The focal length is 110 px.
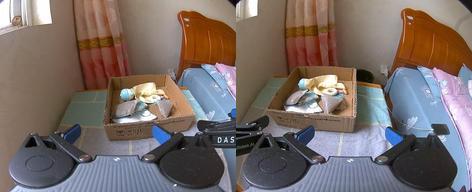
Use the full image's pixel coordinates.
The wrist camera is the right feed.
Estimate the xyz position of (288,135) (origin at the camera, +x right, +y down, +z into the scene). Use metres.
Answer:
(-0.053, 0.029, 0.080)

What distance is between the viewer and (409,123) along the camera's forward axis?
667mm

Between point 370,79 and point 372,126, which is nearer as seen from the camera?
point 372,126

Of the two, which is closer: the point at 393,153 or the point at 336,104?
the point at 393,153

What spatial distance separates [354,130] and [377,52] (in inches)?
38.47

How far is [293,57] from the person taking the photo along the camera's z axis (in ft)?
2.12

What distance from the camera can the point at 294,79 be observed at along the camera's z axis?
402 millimetres

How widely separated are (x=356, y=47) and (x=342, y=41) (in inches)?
6.03

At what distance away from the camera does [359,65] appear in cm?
115.5

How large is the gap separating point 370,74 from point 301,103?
3.048ft

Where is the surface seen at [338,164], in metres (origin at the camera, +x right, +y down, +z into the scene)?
(-0.006, 0.034, 0.052)

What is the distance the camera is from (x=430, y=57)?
0.84 m

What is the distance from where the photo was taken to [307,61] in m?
0.68

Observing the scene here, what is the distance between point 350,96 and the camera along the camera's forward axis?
1.299ft

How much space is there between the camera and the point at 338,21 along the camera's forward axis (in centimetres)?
82.1

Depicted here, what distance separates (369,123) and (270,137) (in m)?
0.30

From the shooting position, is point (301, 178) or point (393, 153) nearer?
point (301, 178)
